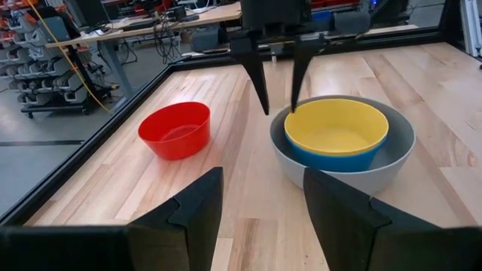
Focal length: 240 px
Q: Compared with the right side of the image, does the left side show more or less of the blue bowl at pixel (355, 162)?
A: less
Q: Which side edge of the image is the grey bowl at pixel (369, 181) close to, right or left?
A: right
